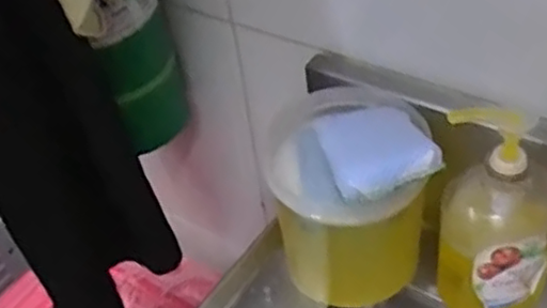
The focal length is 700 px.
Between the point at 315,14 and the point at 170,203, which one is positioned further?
the point at 170,203

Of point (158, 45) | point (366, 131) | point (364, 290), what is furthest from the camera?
point (158, 45)

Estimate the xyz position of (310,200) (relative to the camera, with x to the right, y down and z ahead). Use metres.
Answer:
(0.030, 0.038, 0.576)

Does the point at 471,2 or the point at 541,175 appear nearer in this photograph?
the point at 541,175

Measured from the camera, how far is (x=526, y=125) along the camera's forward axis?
47.9 centimetres

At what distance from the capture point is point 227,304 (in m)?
0.658

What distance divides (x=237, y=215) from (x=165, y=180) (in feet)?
0.414

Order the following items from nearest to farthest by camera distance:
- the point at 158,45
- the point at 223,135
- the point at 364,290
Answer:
the point at 364,290, the point at 158,45, the point at 223,135

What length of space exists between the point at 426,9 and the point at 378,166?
0.662ft

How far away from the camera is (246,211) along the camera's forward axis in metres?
1.057

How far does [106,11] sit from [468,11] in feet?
1.124

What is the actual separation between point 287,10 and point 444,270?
28.4cm

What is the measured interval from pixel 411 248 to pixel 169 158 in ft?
1.491

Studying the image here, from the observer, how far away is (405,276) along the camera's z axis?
64.4 centimetres

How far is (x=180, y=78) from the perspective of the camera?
0.802 m

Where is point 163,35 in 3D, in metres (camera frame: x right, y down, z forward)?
(-0.116, -0.126, 0.758)

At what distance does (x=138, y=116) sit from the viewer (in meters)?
0.759

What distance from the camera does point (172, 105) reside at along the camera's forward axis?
79.7 cm

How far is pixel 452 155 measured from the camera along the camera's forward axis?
23.80 inches

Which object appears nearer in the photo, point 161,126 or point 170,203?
point 161,126

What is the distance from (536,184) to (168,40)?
16.43 inches

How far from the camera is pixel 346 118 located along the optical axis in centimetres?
60.3

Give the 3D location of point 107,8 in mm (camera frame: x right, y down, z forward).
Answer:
(-155, -137, 671)
